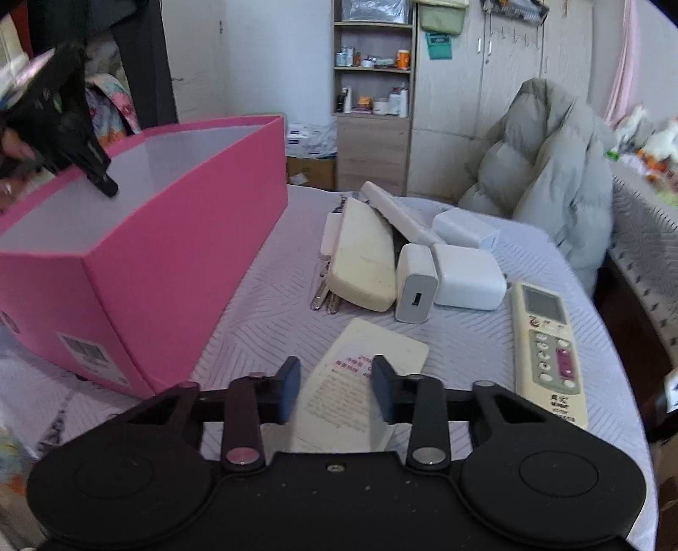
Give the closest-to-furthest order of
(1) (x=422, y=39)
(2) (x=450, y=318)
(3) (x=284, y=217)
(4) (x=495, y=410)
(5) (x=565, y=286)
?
(4) (x=495, y=410) → (2) (x=450, y=318) → (5) (x=565, y=286) → (3) (x=284, y=217) → (1) (x=422, y=39)

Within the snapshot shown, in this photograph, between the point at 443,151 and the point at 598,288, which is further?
the point at 443,151

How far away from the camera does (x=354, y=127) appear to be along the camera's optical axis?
178.9 centimetres

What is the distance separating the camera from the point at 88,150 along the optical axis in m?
0.189

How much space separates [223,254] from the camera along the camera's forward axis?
0.700 ft

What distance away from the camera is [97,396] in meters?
0.159

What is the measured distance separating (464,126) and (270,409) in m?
2.007

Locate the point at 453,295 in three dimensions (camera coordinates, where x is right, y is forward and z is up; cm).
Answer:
(8.9, 22.4, -0.1)

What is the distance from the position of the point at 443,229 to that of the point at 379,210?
6.6cm

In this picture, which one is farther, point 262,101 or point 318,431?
point 262,101

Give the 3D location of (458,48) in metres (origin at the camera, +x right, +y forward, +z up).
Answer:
(0.702, 1.282, 1.396)

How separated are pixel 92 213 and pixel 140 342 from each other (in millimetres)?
207

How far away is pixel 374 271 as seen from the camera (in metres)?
0.237

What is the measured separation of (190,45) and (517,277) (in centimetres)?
216.0

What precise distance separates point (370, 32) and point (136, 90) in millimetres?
1547

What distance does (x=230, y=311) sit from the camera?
22.8 centimetres

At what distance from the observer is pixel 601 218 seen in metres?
0.564

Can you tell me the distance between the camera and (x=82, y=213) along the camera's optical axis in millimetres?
223

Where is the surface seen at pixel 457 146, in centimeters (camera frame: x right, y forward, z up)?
(76.0, 168.9, 91.5)

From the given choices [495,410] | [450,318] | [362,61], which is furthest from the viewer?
[362,61]

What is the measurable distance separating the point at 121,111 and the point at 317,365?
1108 millimetres

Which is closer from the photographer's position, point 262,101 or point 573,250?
point 573,250

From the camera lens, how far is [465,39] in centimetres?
122.2
